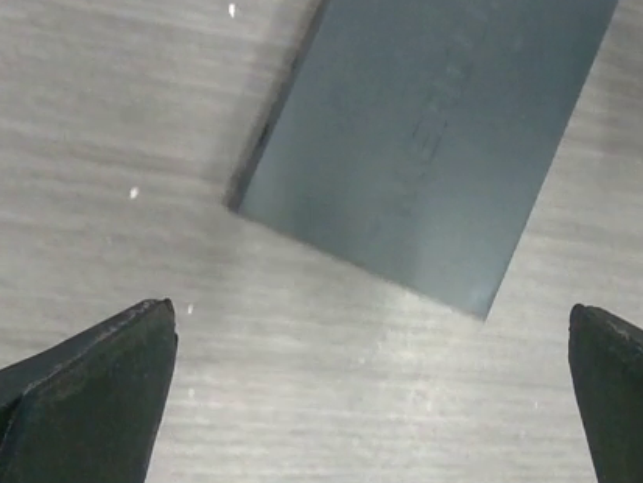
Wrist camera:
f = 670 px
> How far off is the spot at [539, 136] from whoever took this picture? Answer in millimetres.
243
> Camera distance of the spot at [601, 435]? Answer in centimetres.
12.2
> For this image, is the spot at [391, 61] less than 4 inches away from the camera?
No.
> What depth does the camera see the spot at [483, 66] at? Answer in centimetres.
23.5
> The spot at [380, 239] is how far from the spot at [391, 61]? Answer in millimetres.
61
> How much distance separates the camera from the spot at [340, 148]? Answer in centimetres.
22.7
